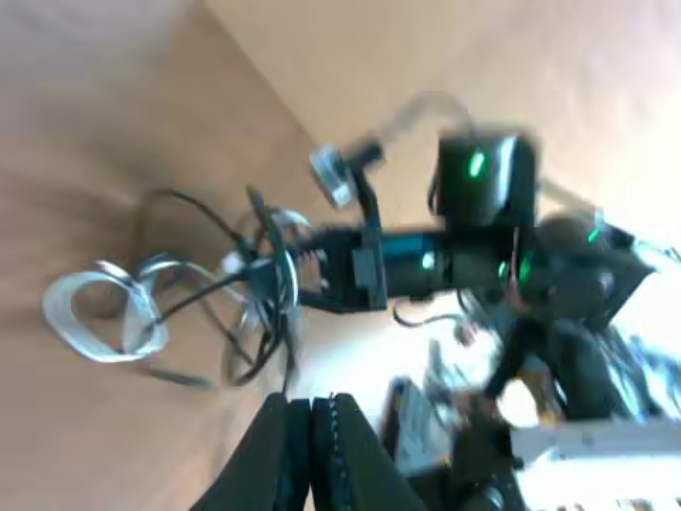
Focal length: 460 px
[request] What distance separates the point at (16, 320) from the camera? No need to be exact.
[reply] 318 millimeters
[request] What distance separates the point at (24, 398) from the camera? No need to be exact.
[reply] 297 millimeters
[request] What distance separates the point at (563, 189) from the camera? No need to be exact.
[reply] 901 millimeters
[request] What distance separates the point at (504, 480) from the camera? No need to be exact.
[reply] 421 millimeters
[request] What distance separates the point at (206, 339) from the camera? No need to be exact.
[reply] 451 millimeters
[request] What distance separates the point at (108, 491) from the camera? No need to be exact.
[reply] 308 millimeters
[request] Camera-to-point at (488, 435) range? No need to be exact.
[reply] 467 millimeters
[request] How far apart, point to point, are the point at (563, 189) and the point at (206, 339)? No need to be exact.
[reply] 747 millimeters
